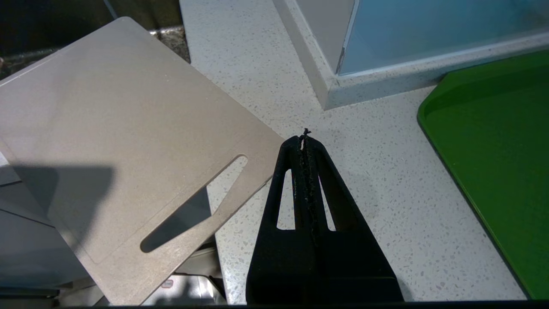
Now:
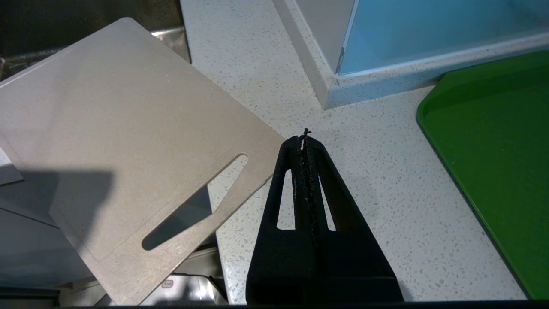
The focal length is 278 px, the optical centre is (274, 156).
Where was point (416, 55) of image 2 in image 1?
[417, 55]
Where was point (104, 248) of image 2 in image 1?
[102, 250]
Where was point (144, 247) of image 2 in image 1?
[142, 249]
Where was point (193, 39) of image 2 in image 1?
[192, 39]
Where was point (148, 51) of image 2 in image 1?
[146, 51]
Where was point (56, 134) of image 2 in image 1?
[54, 134]
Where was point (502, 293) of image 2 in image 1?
[503, 296]
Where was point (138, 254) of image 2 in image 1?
[136, 256]
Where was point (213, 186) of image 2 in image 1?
[212, 187]
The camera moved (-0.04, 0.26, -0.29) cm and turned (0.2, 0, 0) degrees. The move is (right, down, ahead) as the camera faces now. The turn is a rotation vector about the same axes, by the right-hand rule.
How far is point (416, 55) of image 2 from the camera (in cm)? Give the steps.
In image 1: (417, 55)
Lens distortion: small
Corrected for the turn = (417, 55) rotated by (-0.2, 0, 0) degrees = (417, 56)
Shift in x = 417 − 416 = 1 px, too small to triangulate
Estimated depth ≈ 34.2 cm
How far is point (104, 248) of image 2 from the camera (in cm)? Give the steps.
In image 1: (102, 250)
Lens distortion: small
Corrected for the turn = (102, 250) rotated by (-0.2, 0, 0) degrees = (102, 251)
Shift in y = 251 − 248 = 3 px, too small to triangulate
Estimated depth ≈ 27.7 cm
